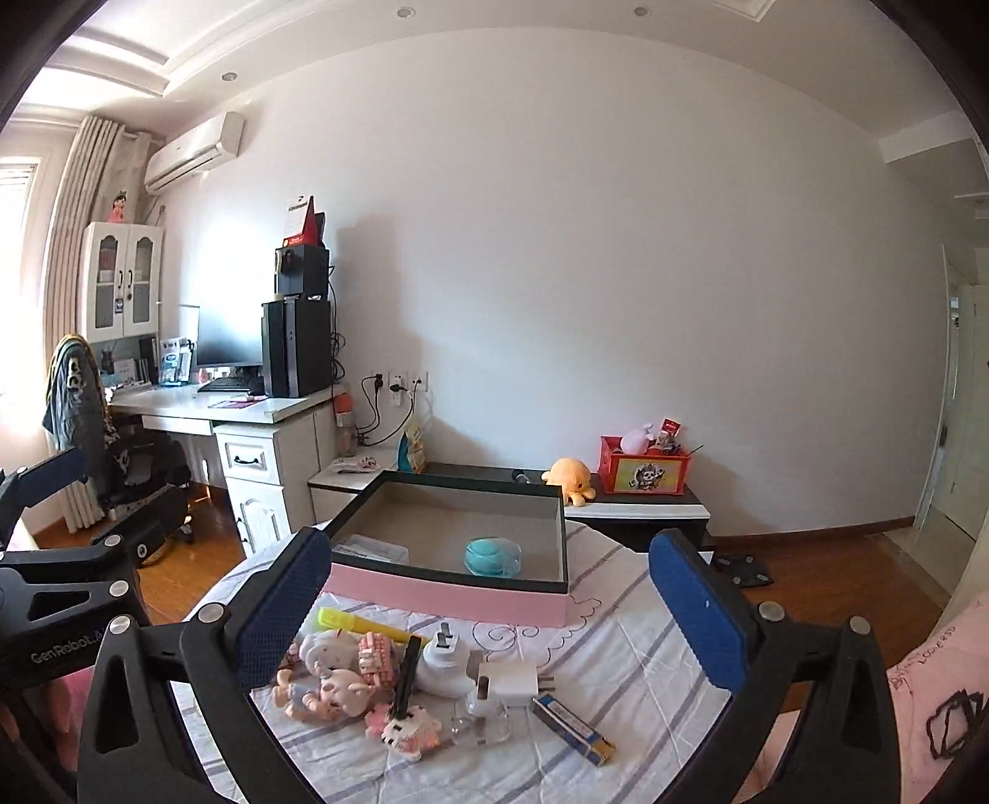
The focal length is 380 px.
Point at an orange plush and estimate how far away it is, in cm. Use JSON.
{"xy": [568, 473], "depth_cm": 130.6}
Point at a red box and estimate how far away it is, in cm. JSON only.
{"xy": [654, 473], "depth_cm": 134.3}
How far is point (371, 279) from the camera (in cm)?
150.4
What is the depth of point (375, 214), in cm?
143.9
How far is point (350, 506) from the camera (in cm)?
48.2
